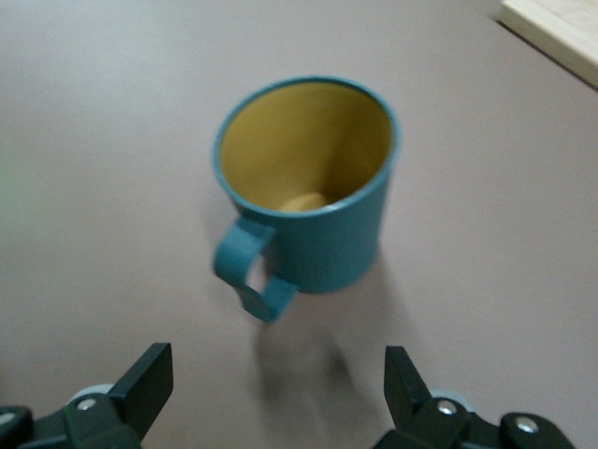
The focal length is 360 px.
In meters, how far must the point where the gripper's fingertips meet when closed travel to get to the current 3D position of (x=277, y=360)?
0.04

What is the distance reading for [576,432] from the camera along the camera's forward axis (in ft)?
0.57

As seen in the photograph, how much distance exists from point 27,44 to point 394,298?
0.49 metres

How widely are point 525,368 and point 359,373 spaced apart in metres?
0.09

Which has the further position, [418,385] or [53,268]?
[53,268]

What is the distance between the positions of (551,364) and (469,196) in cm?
11.0

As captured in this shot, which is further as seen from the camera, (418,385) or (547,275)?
(547,275)

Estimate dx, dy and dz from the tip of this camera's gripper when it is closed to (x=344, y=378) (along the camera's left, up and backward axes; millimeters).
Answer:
(-33, -19, -32)

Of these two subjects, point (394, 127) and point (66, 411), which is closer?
point (66, 411)

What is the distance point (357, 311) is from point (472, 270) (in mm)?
74

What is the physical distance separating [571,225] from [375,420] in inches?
6.72

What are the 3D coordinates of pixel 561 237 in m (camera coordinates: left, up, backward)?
(-0.161, -0.005, -0.223)

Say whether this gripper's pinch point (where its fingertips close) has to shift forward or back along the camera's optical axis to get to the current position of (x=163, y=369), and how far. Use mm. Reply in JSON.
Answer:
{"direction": "back", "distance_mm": 22}

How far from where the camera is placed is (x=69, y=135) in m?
0.32

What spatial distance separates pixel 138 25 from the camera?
15.91 inches

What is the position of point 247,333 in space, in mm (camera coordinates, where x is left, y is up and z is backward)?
(32, -62, -215)

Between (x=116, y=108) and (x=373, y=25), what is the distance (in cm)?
25.9

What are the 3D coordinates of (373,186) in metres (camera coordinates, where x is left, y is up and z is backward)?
(-0.030, 0.018, -0.152)

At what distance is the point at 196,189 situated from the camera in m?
0.27

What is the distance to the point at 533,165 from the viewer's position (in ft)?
0.82

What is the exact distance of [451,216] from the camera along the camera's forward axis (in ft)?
0.78

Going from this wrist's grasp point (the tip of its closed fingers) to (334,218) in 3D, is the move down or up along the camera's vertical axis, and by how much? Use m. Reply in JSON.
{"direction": "up", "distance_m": 0.066}

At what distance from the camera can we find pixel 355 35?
0.35 m

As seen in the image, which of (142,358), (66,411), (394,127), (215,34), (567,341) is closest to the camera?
(66,411)

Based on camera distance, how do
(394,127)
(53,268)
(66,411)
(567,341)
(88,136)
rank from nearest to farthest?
1. (66,411)
2. (394,127)
3. (567,341)
4. (53,268)
5. (88,136)

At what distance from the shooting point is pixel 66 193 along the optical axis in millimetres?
287

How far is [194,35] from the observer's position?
382 millimetres
